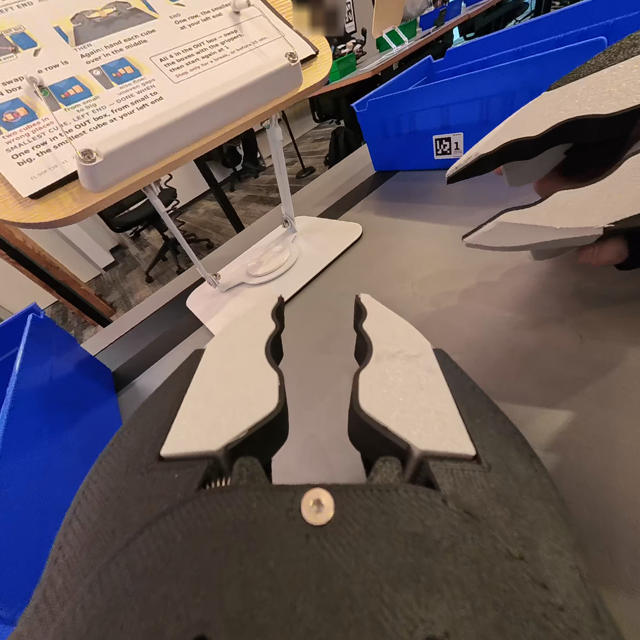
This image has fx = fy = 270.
Input: Need the camera-distance difference: the surface at (622,581) minus the surface at (485,614).
Output: About 64 millimetres
Input: Is the surface at (36,288) out past 2000 millimetres from the camera? (Y/N)
Output: Y
Input: Which is closer to the camera if you compare the surface at (547,266) and the surface at (20,393)?
Output: The surface at (20,393)
Input: Find the depth of the surface at (472,208).
Output: About 296 millimetres
Input: Depth estimate for the surface at (0,13), please.
Output: About 208 millimetres
Input: What is the Euclidean distance between the surface at (36,288) and the surface at (547,266)?
Output: About 4244 millimetres
Input: Between the surface at (485,614) and the surface at (20,393), what's the distance?
Output: About 237 millimetres
